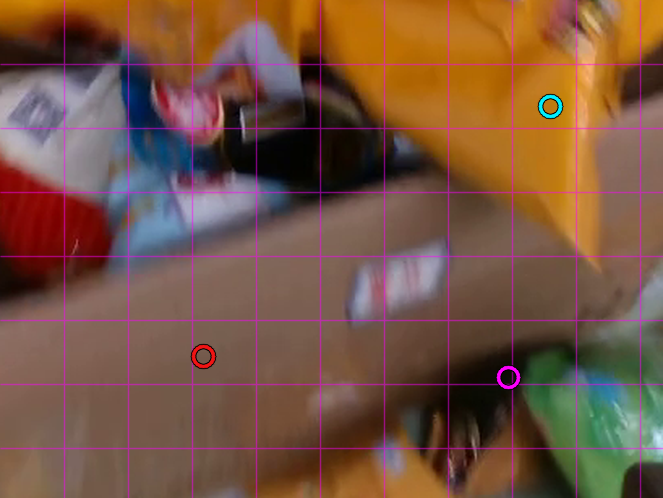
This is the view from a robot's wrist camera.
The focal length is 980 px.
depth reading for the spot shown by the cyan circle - 27 cm
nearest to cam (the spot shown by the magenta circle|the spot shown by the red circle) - the spot shown by the red circle
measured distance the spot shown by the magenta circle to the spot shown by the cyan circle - 17 cm
